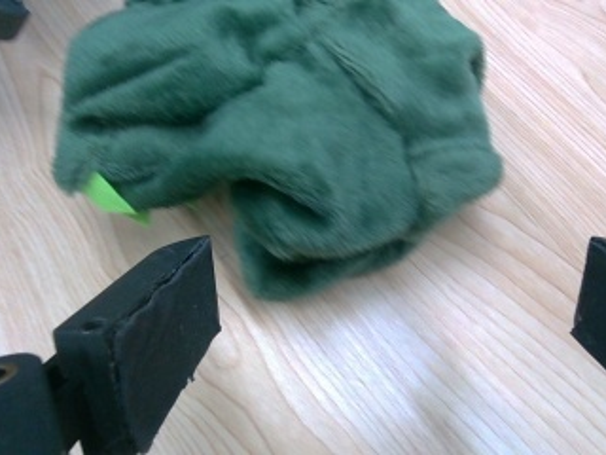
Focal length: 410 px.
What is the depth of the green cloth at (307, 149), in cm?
13.2
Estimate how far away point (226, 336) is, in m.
0.149
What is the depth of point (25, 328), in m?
0.144
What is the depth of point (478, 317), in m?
0.160
